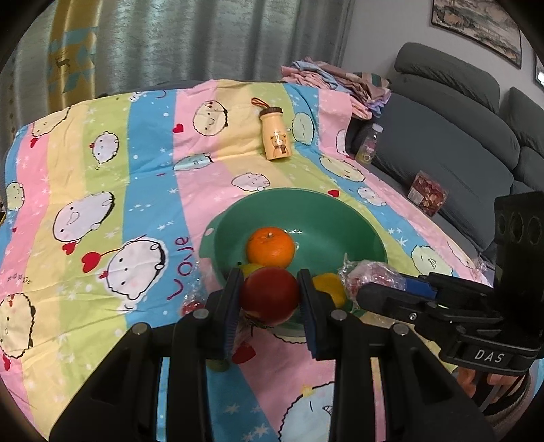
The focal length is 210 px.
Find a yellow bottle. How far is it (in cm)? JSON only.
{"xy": [275, 138], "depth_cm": 50.1}
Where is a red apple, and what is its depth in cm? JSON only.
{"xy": [269, 295], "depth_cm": 9.9}
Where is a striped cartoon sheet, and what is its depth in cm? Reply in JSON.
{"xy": [101, 169], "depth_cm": 36.7}
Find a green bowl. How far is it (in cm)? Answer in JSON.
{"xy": [340, 210], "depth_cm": 29.5}
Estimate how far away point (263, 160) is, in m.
0.53
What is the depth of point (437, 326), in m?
0.07
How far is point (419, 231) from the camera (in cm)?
43.3
